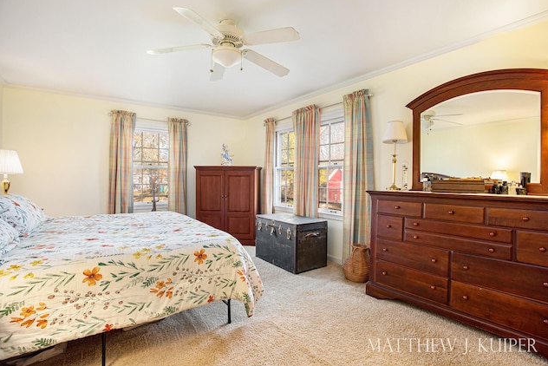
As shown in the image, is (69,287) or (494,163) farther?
(494,163)

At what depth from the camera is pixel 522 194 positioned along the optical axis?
2088 mm

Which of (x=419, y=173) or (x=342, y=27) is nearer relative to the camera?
(x=342, y=27)

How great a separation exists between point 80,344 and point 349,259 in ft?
8.67

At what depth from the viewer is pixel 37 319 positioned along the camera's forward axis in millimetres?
1390

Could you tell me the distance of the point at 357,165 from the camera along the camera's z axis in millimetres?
3330

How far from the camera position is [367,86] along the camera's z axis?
3320mm

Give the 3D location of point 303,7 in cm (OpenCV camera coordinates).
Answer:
(23, -136, 199)

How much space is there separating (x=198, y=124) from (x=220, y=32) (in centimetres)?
328

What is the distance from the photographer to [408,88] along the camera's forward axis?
115 inches

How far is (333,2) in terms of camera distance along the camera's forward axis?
6.33ft

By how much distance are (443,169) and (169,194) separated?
4.19 meters

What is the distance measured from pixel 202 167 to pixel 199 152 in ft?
1.91

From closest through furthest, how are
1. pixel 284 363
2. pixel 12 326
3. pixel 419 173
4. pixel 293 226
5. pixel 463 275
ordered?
pixel 12 326
pixel 284 363
pixel 463 275
pixel 419 173
pixel 293 226

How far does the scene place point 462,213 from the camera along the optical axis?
2045 mm

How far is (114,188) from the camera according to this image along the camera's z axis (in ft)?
13.8

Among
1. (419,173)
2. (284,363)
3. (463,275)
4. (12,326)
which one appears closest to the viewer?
(12,326)

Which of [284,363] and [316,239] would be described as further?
[316,239]

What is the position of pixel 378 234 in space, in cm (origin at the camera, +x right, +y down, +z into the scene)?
(106, 52, 261)

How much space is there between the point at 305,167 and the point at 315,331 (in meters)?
2.48

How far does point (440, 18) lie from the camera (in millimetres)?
2084

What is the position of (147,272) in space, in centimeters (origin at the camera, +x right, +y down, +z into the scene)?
(-82, 58, 168)

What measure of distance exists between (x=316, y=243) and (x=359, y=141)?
4.76ft
